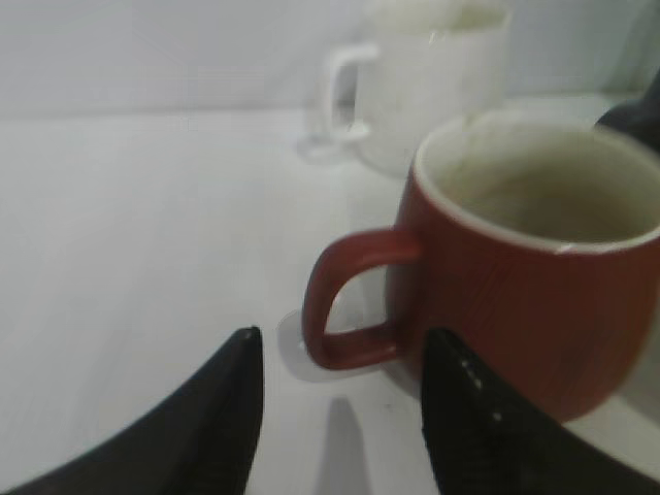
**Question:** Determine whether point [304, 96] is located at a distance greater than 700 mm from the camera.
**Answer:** no

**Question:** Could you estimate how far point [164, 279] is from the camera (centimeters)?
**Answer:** about 23.8 cm

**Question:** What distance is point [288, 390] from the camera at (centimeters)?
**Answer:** about 19.0 cm

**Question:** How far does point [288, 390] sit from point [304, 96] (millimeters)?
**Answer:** about 247 mm

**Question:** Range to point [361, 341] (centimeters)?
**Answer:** about 18.2 cm

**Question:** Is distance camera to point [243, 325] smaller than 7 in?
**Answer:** no

